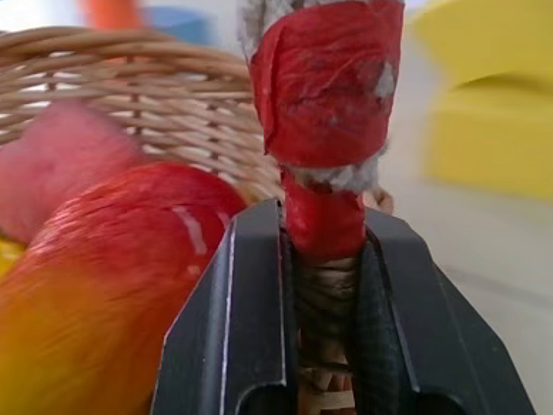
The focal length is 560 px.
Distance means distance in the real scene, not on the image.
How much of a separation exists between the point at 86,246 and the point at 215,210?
3.4cm

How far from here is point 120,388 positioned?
122 mm

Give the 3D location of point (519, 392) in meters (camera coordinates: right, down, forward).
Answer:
(0.026, 0.020, 0.062)

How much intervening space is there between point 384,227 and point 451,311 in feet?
0.055

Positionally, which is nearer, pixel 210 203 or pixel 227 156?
pixel 210 203

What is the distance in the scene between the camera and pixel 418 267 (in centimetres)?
7.3

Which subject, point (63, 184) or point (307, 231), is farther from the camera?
point (63, 184)

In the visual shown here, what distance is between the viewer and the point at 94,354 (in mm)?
117

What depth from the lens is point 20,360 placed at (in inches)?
4.48

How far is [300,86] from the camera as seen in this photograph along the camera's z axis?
0.064 metres

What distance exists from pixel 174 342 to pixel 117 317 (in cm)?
6.3

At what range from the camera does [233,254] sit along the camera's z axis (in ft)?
0.242

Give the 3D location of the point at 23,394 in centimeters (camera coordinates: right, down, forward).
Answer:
(-5.2, 3.8, 11.3)

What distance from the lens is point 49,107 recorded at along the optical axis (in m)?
0.214

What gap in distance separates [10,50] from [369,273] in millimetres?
213

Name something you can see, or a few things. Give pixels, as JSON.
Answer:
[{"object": "red band", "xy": [327, 90]}]

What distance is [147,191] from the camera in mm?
150

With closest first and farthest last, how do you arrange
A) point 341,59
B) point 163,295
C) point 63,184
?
point 341,59, point 163,295, point 63,184
